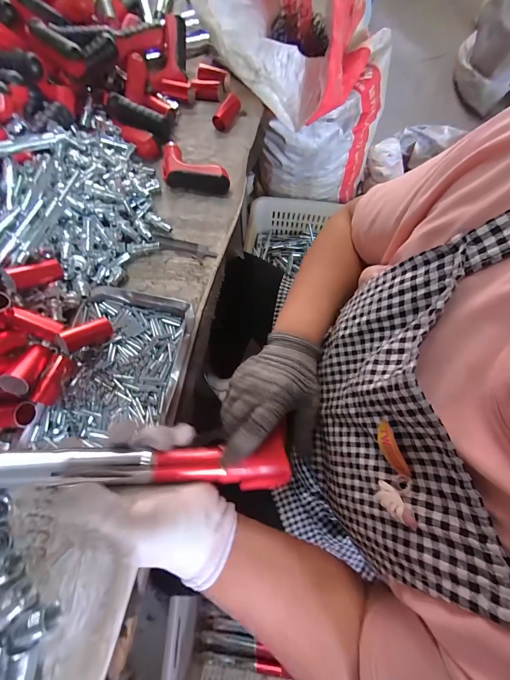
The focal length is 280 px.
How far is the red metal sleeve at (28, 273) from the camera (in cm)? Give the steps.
Edge pixels: (3, 282), (62, 269)
Actual size ≈ 8.0 cm
Size in the image = √((62 − 3)² + (282 − 269)²) = 60 px
Distance = focal length × actual size ÷ size in the image = 280 × 8.0 ÷ 60 = 37.3 cm
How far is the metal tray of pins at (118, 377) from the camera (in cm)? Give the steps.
Edge pixels: (24, 442), (190, 305)
Actual size ≈ 29.0 cm
Size in the image = √((190 − 24)² + (442 − 305)²) = 215 px
Distance = focal length × actual size ÷ size in the image = 280 × 29.0 ÷ 215 = 37.8 cm
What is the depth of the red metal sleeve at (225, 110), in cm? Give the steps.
Edge pixels: (237, 96), (217, 130)
Actual size ≈ 7.6 cm
Size in the image = √((237 − 217)² + (130 − 96)²) = 39 px
Distance = focal length × actual size ÷ size in the image = 280 × 7.6 ÷ 39 = 54.6 cm
